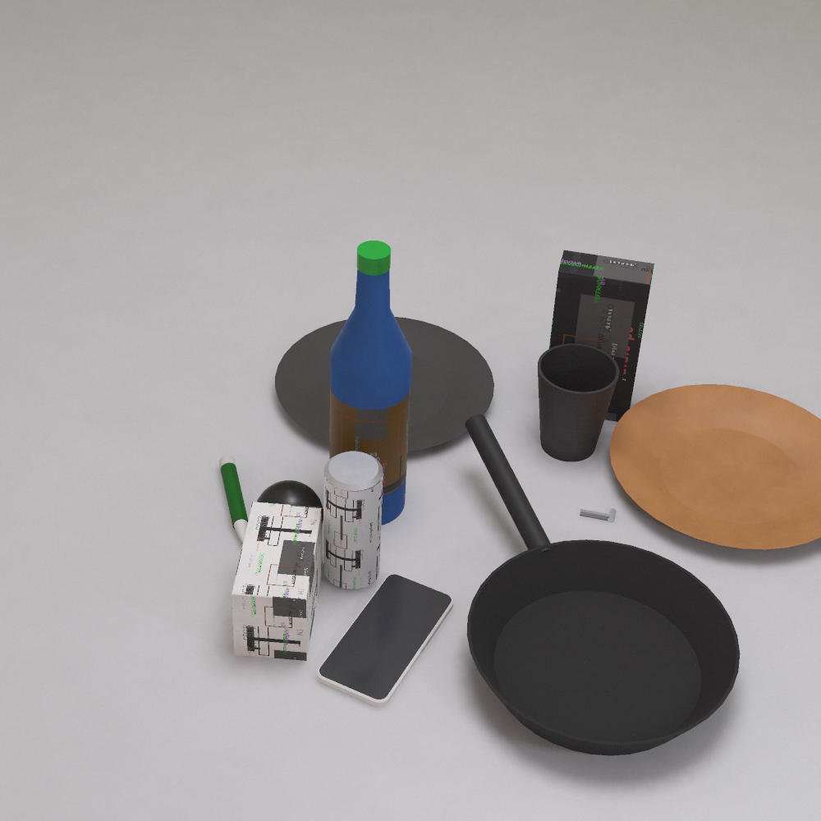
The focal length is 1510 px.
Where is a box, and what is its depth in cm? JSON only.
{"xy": [277, 581], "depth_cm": 132.1}
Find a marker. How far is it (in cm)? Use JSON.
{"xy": [234, 495], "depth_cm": 149.7}
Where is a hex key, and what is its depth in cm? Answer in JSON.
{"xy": [599, 515], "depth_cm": 151.0}
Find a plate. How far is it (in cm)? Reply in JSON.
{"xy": [723, 465], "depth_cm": 157.9}
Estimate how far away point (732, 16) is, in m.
2.436
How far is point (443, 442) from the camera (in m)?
1.572
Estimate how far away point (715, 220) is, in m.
1.956
